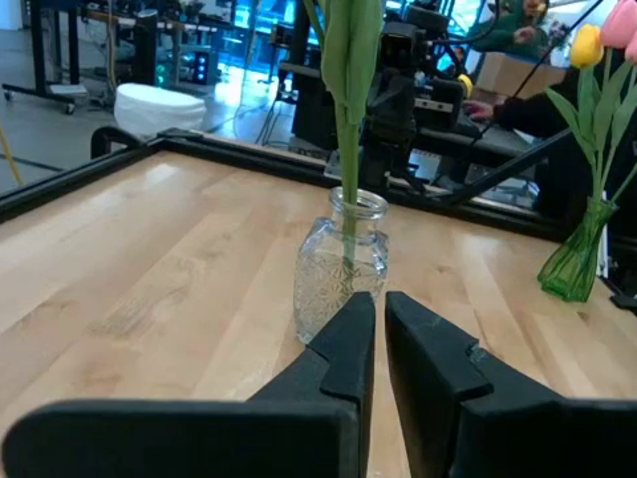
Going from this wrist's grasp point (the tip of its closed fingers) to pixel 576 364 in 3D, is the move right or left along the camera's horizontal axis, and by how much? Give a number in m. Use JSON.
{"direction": "right", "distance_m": 0.240}

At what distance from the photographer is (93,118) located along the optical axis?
4065 mm

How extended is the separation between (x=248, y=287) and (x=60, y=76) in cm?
491.1

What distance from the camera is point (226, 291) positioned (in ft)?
1.35

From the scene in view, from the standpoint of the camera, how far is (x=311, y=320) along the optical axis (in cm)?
34.5

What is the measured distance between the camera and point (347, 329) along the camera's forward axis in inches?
3.19

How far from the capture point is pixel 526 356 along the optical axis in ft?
1.33

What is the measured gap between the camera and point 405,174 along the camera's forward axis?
0.75 m

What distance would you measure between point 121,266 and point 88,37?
17.019 feet

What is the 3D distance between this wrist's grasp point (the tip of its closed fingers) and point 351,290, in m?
0.21

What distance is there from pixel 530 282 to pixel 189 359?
454 millimetres

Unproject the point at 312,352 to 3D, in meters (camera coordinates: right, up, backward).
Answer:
(-0.001, -0.019, -0.073)

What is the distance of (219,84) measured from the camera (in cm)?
470.5

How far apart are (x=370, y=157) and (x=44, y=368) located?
1.809 ft

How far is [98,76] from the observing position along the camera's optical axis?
15.480 ft

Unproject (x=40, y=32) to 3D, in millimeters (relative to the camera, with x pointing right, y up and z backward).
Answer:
(-2464, 1834, -3922)

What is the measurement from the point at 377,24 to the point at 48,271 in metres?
0.34

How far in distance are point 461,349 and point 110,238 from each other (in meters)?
0.46

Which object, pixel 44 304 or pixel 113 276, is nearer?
pixel 44 304

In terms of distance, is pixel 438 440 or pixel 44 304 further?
pixel 44 304

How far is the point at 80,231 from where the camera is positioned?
45.7 centimetres

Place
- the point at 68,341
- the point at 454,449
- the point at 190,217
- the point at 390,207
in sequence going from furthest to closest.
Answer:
the point at 390,207, the point at 190,217, the point at 68,341, the point at 454,449

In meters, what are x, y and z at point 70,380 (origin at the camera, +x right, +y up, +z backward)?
(-0.160, -0.092, -0.284)

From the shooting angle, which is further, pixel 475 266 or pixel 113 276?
pixel 475 266

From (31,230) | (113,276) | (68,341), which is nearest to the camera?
(68,341)

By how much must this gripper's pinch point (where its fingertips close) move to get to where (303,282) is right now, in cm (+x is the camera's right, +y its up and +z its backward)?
(-2.7, -1.3, -22.6)

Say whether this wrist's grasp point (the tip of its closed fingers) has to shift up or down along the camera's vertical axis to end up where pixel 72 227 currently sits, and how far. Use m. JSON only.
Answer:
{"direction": "up", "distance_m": 0.032}
